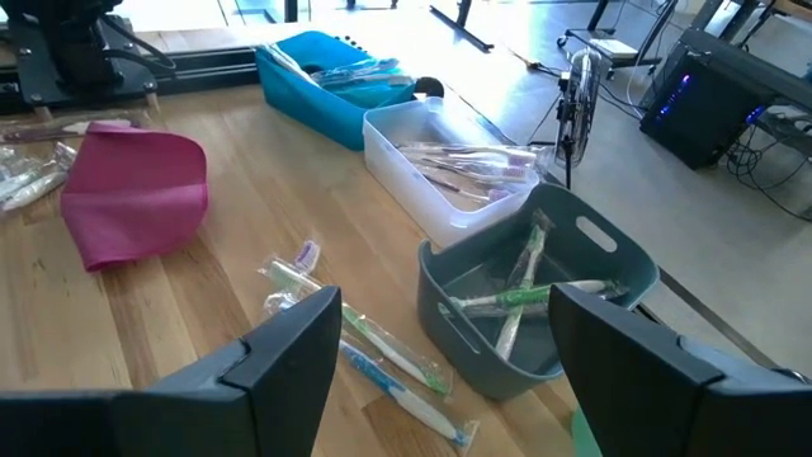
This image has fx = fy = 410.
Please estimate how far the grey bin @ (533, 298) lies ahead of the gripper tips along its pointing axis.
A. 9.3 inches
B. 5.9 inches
A.
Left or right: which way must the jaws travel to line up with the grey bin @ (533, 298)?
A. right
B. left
A.
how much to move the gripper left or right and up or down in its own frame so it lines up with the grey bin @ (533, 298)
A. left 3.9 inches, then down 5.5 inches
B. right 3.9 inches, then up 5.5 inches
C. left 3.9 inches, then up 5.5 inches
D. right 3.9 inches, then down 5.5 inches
D.
